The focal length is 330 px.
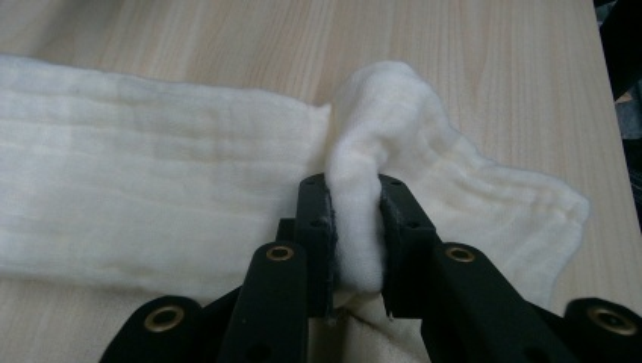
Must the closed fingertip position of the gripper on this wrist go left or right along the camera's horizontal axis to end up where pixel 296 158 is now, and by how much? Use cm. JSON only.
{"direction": "left", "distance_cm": 1.7}

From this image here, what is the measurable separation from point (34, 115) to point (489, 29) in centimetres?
18.8

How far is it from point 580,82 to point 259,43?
5.89 inches

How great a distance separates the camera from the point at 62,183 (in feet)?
0.31

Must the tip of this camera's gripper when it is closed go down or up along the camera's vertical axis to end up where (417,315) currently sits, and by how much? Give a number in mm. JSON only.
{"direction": "down", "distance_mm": 24}

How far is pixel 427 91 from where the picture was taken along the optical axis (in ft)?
0.35

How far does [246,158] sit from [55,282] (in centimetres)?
7.0

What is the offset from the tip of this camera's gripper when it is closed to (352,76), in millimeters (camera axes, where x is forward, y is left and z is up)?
(3, -1, 45)

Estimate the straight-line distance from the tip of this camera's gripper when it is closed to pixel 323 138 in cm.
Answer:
2.4

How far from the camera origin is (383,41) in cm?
14.9

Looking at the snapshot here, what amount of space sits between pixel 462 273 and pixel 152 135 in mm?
93

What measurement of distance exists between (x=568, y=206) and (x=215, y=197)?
0.11 m

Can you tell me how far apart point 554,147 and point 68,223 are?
185 millimetres

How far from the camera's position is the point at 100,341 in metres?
0.10

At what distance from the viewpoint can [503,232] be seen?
10.1 cm

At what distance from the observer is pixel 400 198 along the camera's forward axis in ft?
0.28

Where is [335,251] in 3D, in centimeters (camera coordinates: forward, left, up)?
(8.2, -0.4, -1.7)

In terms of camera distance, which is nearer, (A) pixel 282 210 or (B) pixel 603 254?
(A) pixel 282 210

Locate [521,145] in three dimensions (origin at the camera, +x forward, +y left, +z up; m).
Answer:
(0.137, -0.084, 0.015)

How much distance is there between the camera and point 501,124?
14.0 centimetres

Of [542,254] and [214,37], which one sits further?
[214,37]

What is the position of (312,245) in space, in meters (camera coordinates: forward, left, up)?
(0.073, 0.002, -0.014)

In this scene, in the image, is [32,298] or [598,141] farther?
[598,141]

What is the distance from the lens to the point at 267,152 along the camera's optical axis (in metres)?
0.10

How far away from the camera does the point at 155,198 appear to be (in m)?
0.10
